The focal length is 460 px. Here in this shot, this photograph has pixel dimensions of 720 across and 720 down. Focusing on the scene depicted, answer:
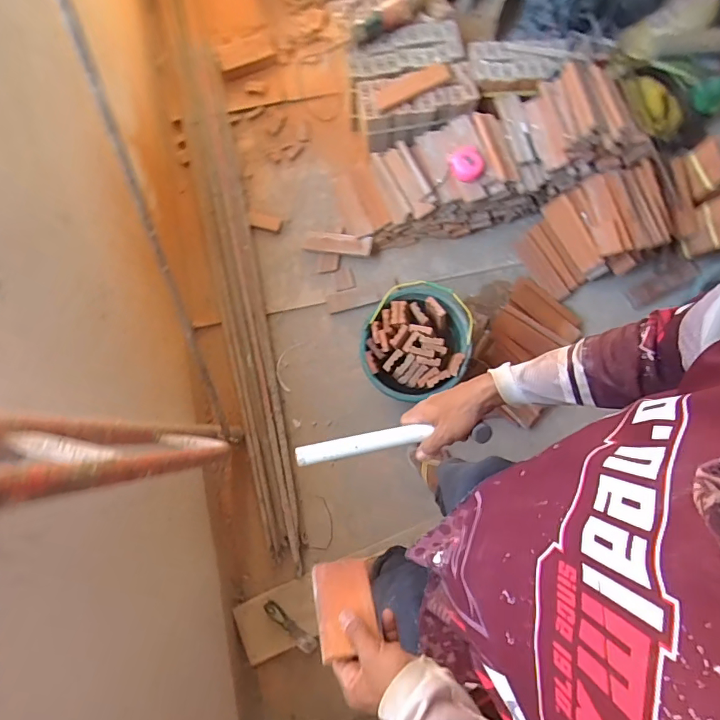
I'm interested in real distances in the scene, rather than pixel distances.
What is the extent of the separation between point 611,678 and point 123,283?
1051 mm

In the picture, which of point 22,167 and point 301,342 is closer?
point 22,167

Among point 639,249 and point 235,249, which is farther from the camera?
point 235,249

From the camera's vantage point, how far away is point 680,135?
1471 millimetres

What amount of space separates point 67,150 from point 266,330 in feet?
2.293

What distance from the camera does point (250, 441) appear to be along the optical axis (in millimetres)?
1366

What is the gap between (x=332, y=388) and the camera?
4.632 feet

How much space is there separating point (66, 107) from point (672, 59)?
1703 mm

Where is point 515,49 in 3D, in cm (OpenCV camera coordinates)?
(45.9, -91.8, 135.4)

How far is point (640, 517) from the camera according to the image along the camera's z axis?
0.247 metres

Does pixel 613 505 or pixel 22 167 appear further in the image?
pixel 22 167

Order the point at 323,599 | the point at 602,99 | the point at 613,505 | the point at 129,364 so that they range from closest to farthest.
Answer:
the point at 613,505, the point at 323,599, the point at 129,364, the point at 602,99

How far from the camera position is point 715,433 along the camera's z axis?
238 millimetres

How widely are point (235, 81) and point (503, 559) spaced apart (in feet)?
5.827

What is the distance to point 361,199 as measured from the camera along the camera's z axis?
1371 millimetres

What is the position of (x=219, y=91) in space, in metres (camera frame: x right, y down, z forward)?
(-0.448, -0.855, 1.459)

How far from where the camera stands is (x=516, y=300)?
1.432 metres

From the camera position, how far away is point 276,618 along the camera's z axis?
49.87 inches

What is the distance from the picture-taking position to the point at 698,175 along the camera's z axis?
1.318 metres

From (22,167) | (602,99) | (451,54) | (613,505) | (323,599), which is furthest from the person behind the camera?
(451,54)

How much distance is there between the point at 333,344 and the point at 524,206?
730 mm

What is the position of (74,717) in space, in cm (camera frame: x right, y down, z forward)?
(-50.5, 63.2, 80.9)

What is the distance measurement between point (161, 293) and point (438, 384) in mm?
711
